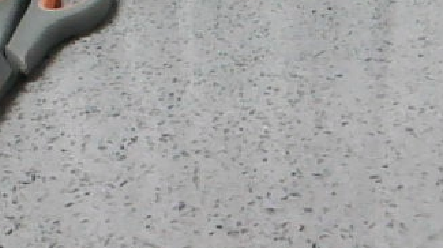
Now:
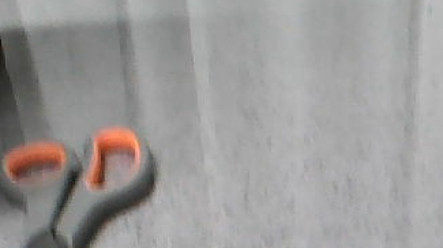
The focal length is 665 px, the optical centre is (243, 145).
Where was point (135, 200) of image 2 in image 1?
[95, 24]
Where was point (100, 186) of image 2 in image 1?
[55, 8]
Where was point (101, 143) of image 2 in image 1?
out of view
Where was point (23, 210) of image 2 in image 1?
out of view
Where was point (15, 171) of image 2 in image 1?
out of view
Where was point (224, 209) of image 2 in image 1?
[193, 33]
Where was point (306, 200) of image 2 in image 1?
[281, 25]
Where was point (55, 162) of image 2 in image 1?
out of view
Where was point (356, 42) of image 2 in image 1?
out of view
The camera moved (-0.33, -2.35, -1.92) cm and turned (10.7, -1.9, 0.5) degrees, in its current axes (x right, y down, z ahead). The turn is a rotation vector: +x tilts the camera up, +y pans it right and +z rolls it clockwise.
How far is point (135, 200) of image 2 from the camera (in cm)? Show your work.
Same point in image 1: (95, 24)
Lens distortion: small
With the camera's turn undone = (95, 24) rotated by (-10.7, 1.9, -0.5) degrees = (120, 151)
Disparity in y = 151 - 200 = -49 px
Pixels from centre = 151 - 145 = 6 px
Depth = (focal length * move down - pixels from centre * move ahead) / disparity = (665 * (-2.35) - 6 * (-1.92)) / (-49) = (-1562.75 - (-11.52)) / (-49) = -1551.23 / (-49) = 31.7 cm
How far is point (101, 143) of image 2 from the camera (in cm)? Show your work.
Same point in image 1: out of view, so can't triangulate
Estimated depth: about 36.1 cm
